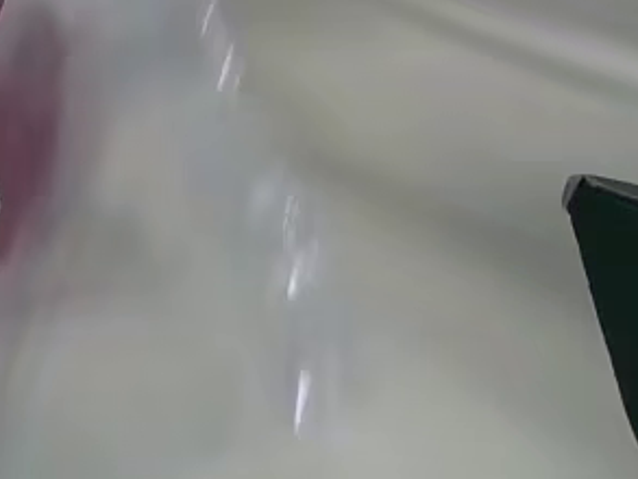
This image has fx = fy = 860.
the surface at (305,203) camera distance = 12.0in
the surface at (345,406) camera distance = 10.4in
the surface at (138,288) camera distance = 11.0in
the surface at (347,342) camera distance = 10.8in
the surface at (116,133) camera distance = 12.3in
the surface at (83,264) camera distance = 11.1in
